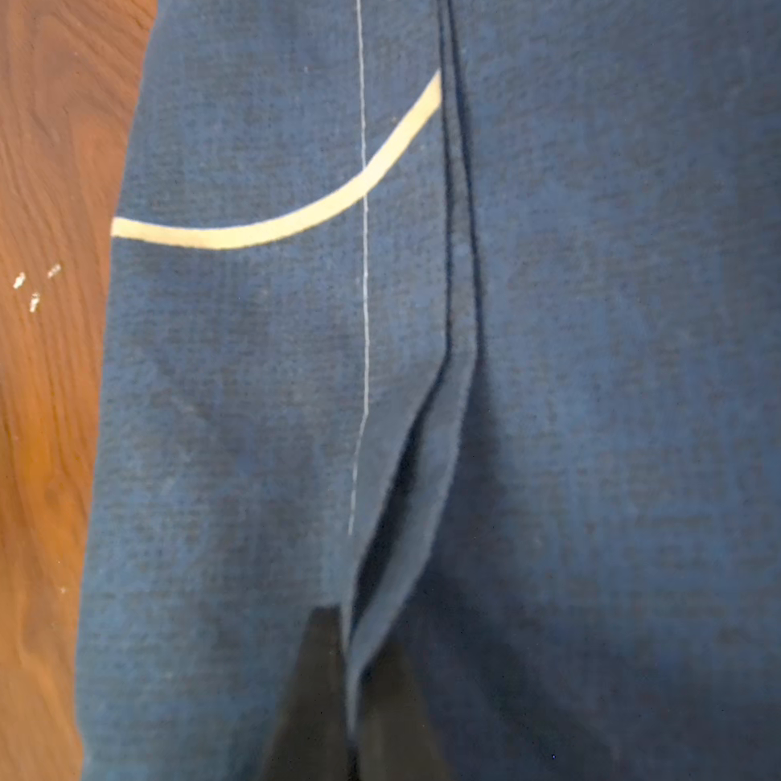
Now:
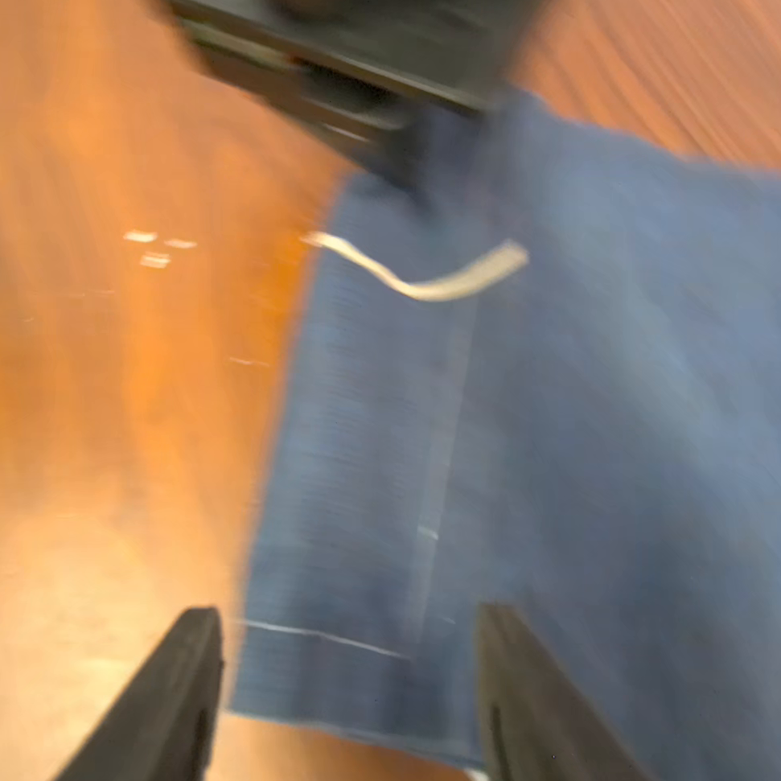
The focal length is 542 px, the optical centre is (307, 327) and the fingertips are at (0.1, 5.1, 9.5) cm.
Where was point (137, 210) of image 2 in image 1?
[10, 251]
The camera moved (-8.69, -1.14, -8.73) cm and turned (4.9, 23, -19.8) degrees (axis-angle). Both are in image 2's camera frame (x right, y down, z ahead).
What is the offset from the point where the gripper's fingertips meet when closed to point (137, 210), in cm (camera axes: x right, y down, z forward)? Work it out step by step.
Same point in image 1: (10, 251)
Lens distortion: small
With the camera's turn undone = (10, 251) rotated by (-4.9, -23, 19.8) degrees = (-300, 101)
Disparity in x = -300 - 137 = -437 px
Pixels from centre = -300 - 307 = -607 px
Depth = (focal length * move right - pixels from centre * move ahead) / disparity = (542 * (-8.69) - (-607) * (-8.73)) / (-437) = (-4709.98 - 5299.11) / (-437) = -10009.09 / (-437) = 22.9 cm
Right of the camera: about -7.2 cm
Down from the camera: about -4.6 cm
From the fingertips = (right, down, depth) - fingertips = (-7.2, -4.6, 22.9) - (0.1, 5.1, 9.5) = (-7.3, -9.7, 13.4) cm
Between the fingers? no
